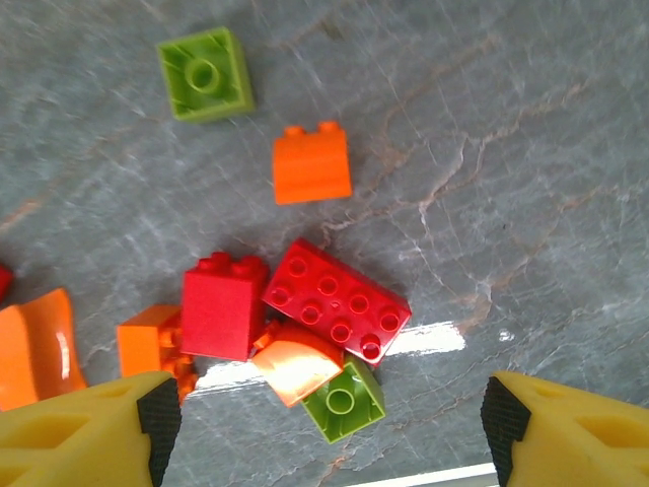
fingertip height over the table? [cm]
10.7 cm.
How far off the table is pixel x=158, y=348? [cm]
3.0 cm.
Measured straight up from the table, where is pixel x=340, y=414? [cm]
2.2 cm.
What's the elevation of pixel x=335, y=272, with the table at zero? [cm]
1.9 cm.
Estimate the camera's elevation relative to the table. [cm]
19.4 cm.
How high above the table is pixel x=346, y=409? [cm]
2.2 cm.
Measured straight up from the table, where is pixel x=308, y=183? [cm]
3.1 cm.
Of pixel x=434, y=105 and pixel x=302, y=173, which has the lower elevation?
Pixel x=434, y=105.
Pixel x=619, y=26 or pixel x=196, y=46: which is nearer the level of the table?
Pixel x=619, y=26.
